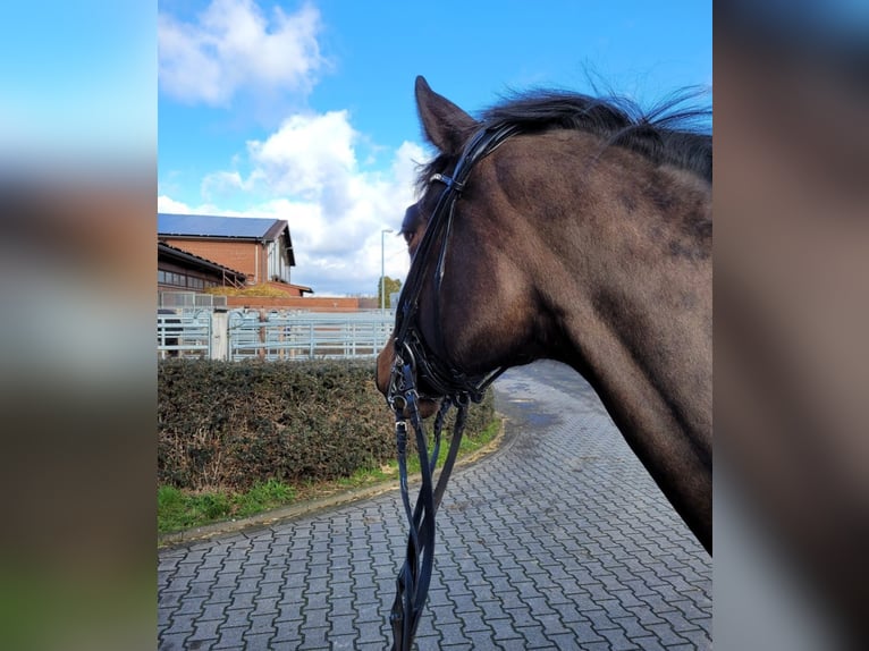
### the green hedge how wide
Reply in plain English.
I'd say 91 cm.

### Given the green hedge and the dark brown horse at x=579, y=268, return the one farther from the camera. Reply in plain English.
The green hedge is the farther one.

